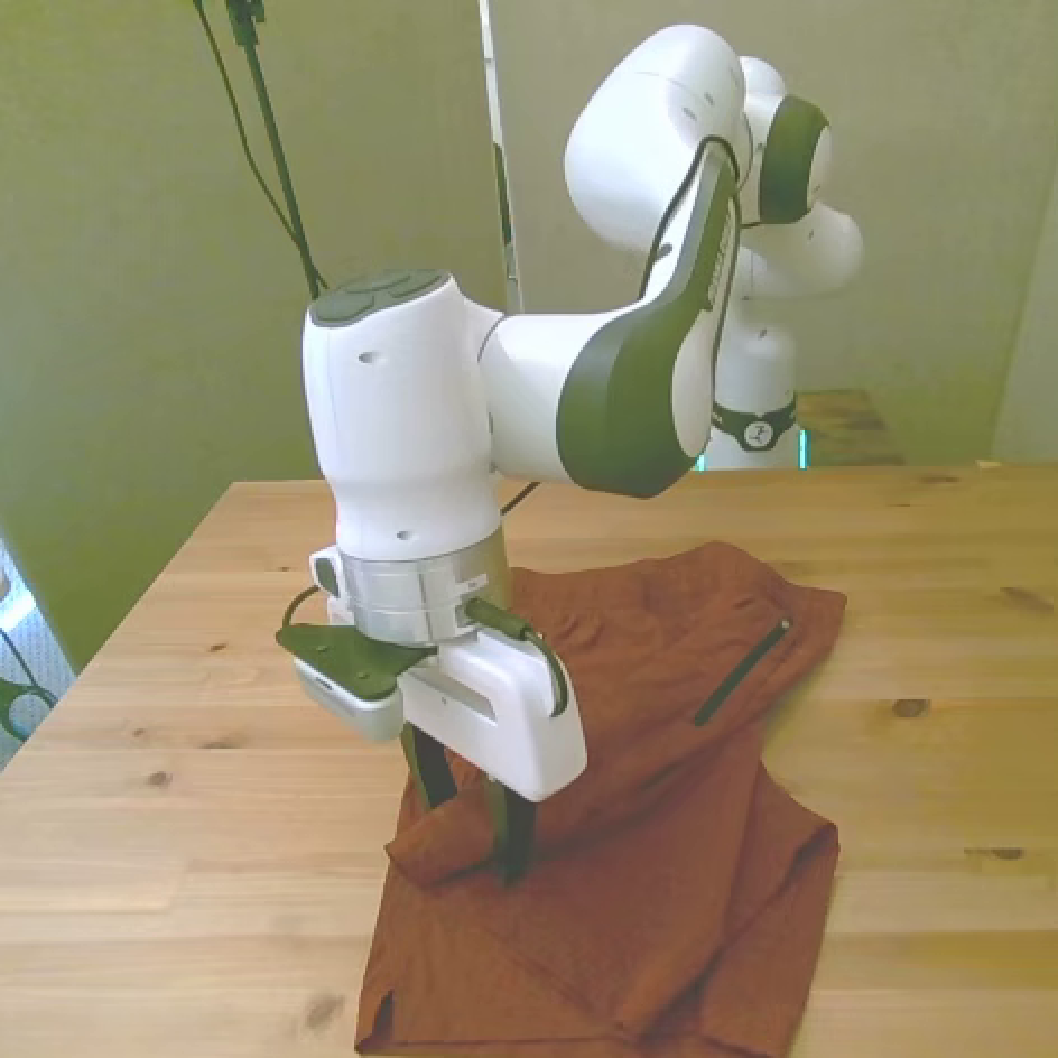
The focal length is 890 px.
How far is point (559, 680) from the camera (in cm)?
44.2
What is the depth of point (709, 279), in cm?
50.9
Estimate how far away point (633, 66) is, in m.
0.60
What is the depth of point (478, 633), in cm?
45.9
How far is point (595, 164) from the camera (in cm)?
58.3
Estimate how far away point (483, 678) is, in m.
0.44
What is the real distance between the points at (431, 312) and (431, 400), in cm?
4.0
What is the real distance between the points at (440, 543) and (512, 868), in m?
0.21
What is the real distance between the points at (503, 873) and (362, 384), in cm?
29.3
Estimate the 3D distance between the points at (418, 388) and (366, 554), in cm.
8.9
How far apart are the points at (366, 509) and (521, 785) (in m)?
0.16
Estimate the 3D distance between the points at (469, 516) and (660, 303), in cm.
15.3
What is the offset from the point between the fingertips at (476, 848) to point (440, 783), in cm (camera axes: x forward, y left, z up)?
1.2, 2.5, 3.8
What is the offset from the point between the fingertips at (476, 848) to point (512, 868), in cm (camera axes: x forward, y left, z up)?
-3.8, -2.7, 0.2
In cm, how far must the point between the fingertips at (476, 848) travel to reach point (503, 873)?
4.9
